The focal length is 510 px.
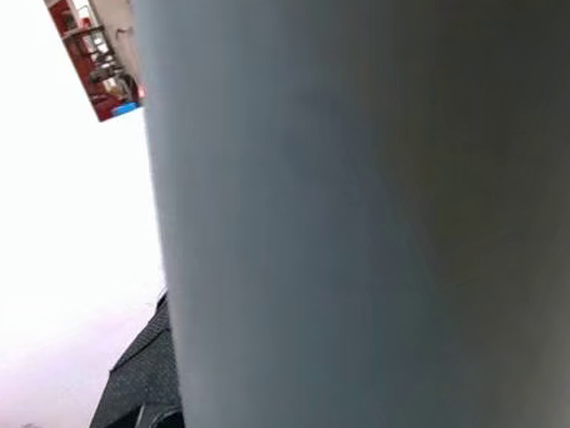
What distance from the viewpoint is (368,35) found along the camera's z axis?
36mm

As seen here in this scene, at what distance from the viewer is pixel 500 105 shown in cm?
3.7

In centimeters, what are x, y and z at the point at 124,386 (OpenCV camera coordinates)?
(-2.1, 2.3, 6.7)

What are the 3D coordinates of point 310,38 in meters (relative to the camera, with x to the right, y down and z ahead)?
(0.002, -0.013, 0.037)

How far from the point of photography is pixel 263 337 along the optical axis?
0.05 meters

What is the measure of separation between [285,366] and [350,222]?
1.7 centimetres

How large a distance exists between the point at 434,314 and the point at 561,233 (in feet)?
0.04

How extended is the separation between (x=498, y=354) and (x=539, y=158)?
19 millimetres

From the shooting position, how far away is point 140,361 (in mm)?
70

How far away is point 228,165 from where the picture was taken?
0.04 metres

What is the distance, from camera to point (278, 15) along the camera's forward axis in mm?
37

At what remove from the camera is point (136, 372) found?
2.69 inches

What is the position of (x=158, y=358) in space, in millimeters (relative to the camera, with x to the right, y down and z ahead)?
(-17, 20, 69)

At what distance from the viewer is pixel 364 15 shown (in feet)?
0.12

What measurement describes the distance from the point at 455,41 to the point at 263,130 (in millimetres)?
16

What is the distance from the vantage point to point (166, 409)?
6.3cm

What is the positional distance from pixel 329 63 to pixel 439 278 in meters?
0.02

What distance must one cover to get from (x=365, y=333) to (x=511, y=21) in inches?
1.10
